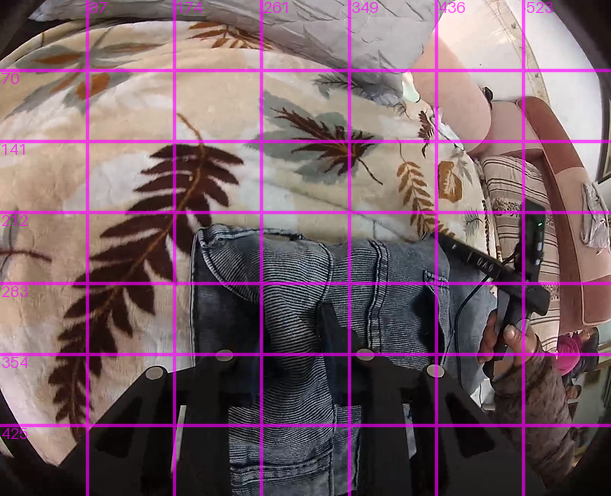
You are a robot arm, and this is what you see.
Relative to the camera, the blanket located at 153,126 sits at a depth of 4.9 in.
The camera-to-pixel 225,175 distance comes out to 5.8 in.
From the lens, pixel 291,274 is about 4.5 in away.
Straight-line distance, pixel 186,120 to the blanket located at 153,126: 1.0 in.
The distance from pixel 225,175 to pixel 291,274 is 3.2 in.
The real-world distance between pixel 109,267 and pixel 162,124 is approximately 4.0 in.
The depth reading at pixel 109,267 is 3.8 in.
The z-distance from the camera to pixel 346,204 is 7.9 in.
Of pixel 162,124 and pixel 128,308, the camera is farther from pixel 162,124.
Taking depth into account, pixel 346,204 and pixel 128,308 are 7.2 in apart.
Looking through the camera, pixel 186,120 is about 5.5 in away.
